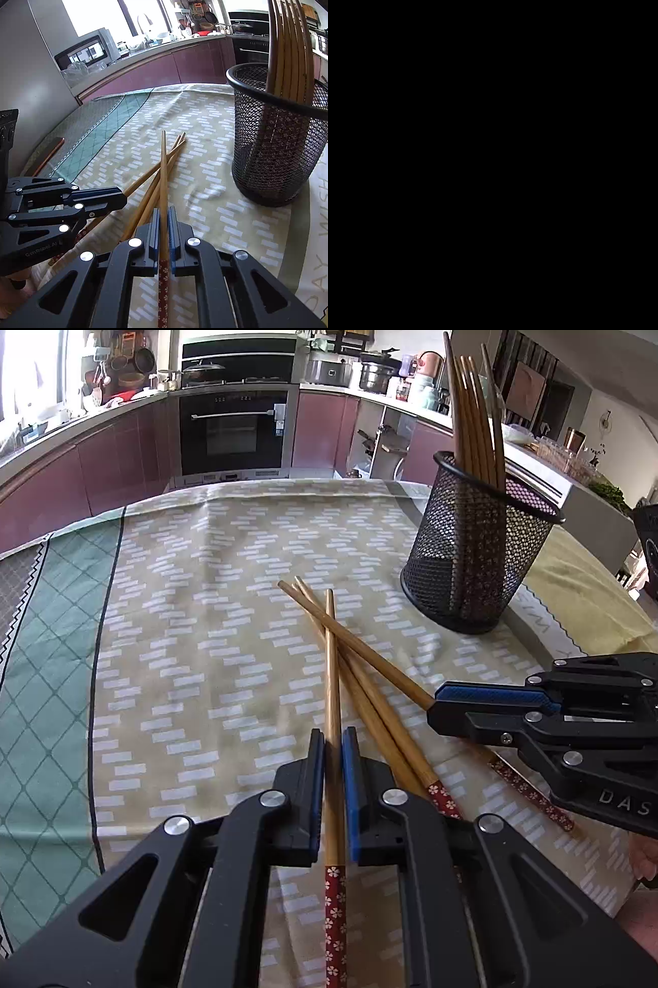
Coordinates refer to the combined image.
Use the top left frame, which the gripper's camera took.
The estimated depth of the point at <187, 122> from the camera is 8.9 inches.
The point at <226, 67> and the point at <76, 181> are 90.9 inches apart.
The depth of the point at <31, 167> is 11.9 inches.
From the camera's viewpoint, the farther of the point at <129, 192> and the point at <76, 181> is the point at <76, 181>.
The point at <213, 205> has a depth from the camera of 5.1 inches.
